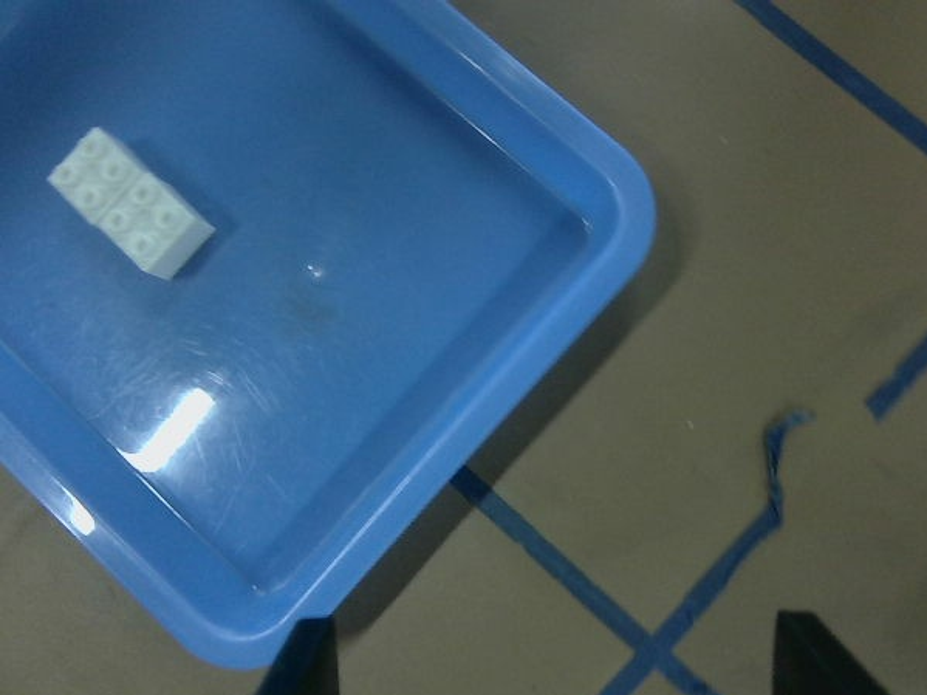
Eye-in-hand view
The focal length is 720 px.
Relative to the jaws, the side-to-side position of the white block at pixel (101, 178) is 188 mm left.
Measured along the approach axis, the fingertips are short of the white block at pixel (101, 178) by 171 mm.
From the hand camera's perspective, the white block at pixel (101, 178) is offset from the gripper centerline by 125 mm up.
